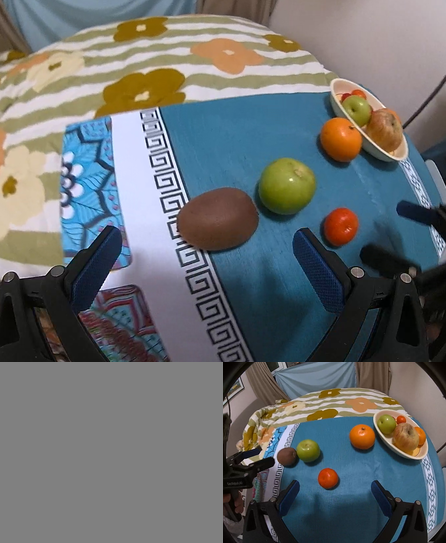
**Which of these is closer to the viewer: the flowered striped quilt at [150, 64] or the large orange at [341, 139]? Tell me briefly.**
The large orange is closest.

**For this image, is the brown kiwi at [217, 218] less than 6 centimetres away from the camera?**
no

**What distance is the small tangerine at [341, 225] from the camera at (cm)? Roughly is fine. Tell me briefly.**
17 centimetres from the camera.

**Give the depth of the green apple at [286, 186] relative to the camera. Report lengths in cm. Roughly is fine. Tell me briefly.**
Roughly 16 centimetres.

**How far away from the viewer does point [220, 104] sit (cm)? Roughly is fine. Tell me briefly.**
That's 26 centimetres.

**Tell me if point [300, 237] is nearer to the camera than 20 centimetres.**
yes

